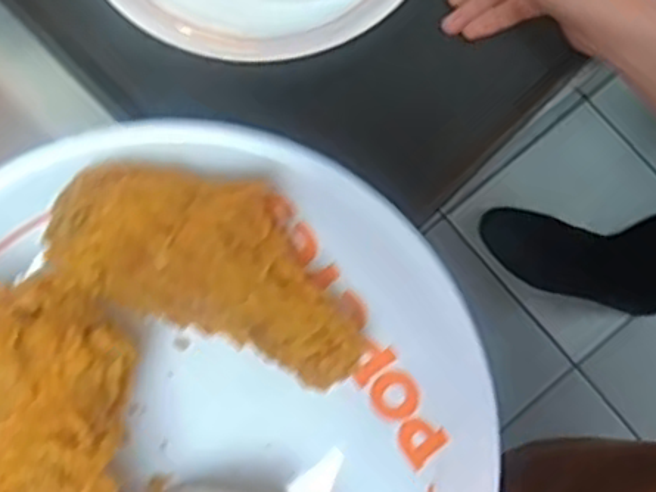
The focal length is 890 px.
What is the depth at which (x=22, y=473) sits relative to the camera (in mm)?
261

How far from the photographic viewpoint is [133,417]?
1.057ft

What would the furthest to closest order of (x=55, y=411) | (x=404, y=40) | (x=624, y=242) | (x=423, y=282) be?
(x=624, y=242), (x=404, y=40), (x=423, y=282), (x=55, y=411)

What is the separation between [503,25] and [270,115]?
0.28 metres

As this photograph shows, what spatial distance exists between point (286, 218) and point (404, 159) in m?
0.47

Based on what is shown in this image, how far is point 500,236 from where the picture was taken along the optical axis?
4.421 feet

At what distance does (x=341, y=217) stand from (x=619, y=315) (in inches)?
43.92

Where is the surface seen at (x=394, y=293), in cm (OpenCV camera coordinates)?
(2.4, 1.7, 31.8)

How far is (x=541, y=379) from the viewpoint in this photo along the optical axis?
1357 millimetres

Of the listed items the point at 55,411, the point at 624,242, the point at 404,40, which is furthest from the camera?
the point at 624,242

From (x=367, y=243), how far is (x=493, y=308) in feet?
3.53

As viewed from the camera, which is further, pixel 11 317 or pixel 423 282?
pixel 423 282

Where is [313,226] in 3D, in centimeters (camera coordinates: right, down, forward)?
(-0.5, -0.7, 32.6)

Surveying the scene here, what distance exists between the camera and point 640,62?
0.43m

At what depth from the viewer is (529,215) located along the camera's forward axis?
133.5 centimetres

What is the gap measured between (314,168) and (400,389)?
8.6 cm

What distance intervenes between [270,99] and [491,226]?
0.67 m

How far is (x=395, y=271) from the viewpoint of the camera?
1.035 ft

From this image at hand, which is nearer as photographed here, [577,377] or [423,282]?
[423,282]

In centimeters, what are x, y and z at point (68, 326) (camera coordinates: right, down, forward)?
(-8.2, 2.5, 28.1)

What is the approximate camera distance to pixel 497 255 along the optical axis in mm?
1354

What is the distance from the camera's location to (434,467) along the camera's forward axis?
1.032ft

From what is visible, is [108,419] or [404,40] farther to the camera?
[404,40]
